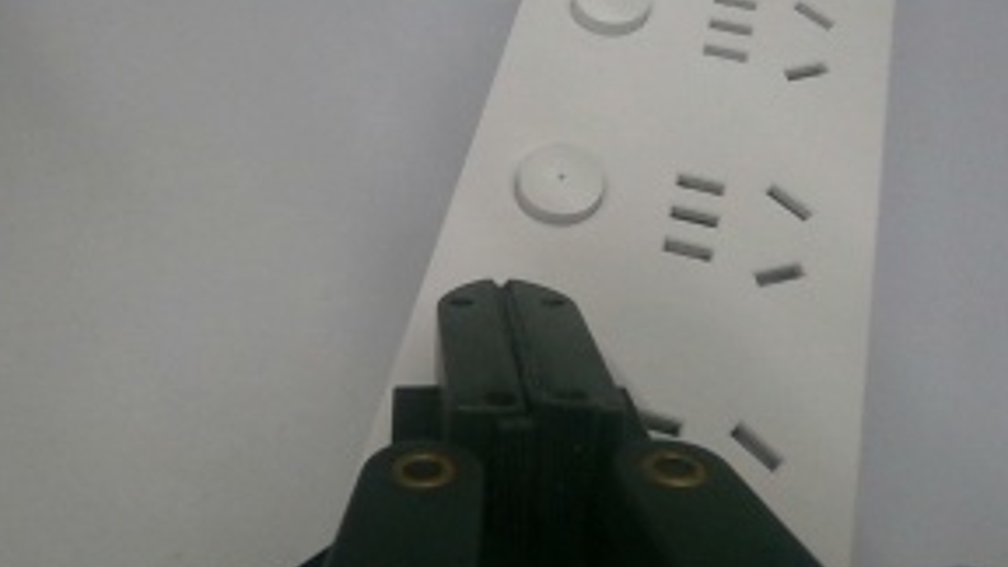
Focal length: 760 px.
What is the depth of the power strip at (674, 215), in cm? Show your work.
True size: about 6.8 cm
Opposite edges: (452, 198), (874, 231)
Apparent size = sqrt((874 - 452)^2 + (231 - 198)^2) = 423 px
Distance = focal length * true size / apparent size = 760 * 6.8 / 423 = 12.2 cm
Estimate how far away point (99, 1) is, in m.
0.19
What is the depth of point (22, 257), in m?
0.16
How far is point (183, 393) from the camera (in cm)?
14.7
